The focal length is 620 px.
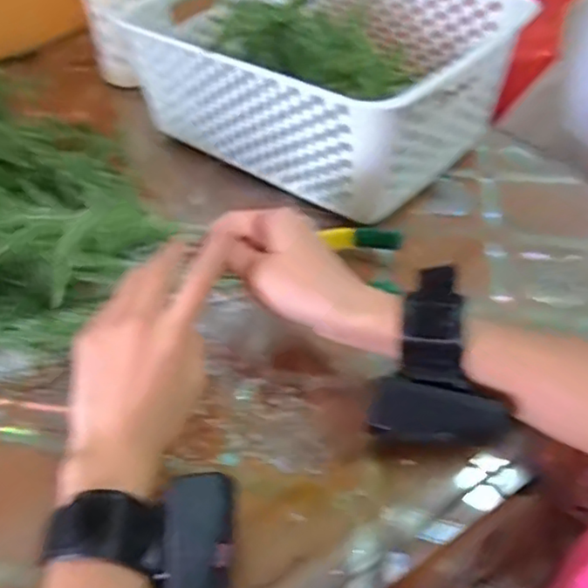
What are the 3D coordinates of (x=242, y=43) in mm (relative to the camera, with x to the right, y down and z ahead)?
(-44, -207, 532)

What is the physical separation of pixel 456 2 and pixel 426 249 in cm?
22.2

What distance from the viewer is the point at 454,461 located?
366 millimetres

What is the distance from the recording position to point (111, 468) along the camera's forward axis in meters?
0.319

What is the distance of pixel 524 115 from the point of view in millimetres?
793

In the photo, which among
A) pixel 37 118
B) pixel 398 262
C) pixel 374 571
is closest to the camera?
pixel 374 571

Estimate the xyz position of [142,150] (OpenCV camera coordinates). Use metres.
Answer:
(-0.150, -0.141, 0.614)

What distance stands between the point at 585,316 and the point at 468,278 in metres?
0.080

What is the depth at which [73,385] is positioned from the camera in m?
0.348

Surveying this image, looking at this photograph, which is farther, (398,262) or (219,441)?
(398,262)

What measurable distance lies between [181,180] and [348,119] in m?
0.195

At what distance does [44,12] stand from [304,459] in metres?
1.143

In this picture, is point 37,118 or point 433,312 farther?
point 37,118

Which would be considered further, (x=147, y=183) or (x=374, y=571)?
(x=147, y=183)

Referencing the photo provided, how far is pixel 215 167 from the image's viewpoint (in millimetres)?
586

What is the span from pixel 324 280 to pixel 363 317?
3.2cm

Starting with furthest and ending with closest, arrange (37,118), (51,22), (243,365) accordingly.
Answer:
(51,22), (37,118), (243,365)

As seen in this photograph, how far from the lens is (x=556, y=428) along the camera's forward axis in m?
0.361

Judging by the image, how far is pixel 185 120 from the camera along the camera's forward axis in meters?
0.589

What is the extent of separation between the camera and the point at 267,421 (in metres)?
0.387

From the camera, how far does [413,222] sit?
52.0cm

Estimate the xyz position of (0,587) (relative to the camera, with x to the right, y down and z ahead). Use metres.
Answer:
(-0.160, 0.160, 0.315)

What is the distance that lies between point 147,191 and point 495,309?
320mm
